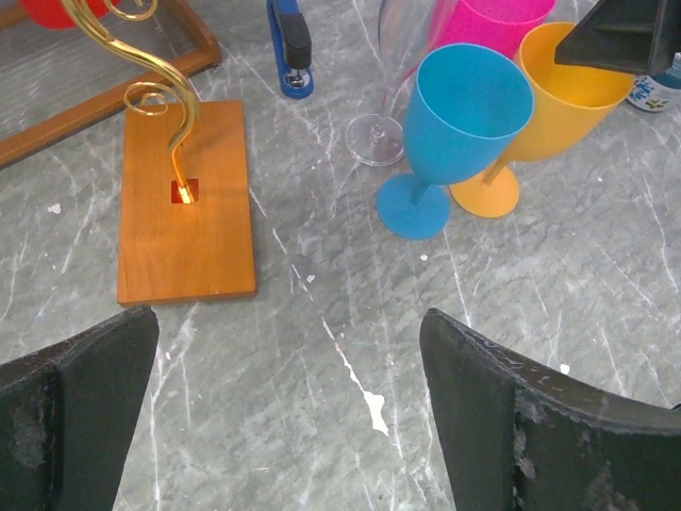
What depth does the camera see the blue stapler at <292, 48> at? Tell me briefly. Seen from the camera, the blue stapler at <292, 48> lies at a depth of 45.8 centimeters.
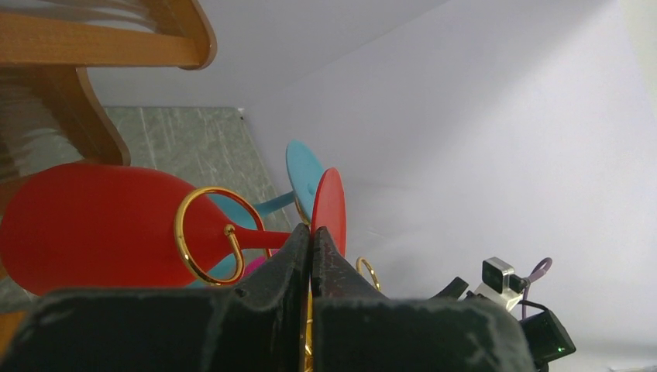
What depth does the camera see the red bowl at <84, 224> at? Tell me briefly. Seen from the camera, the red bowl at <84, 224> lies at a depth of 16.0 centimeters.
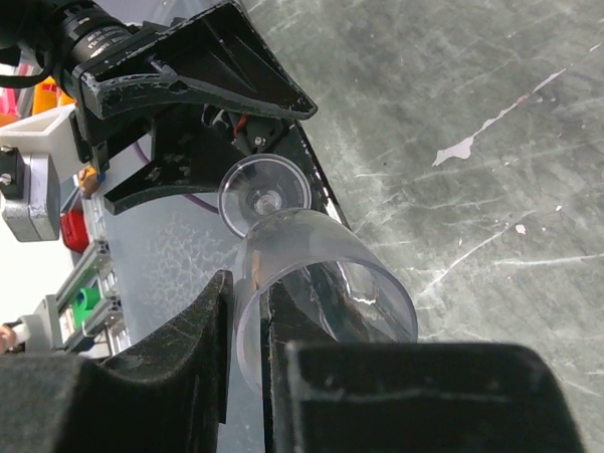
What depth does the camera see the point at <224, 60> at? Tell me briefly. Seen from the camera, the point at <224, 60> lies at a depth of 23.5 centimeters.
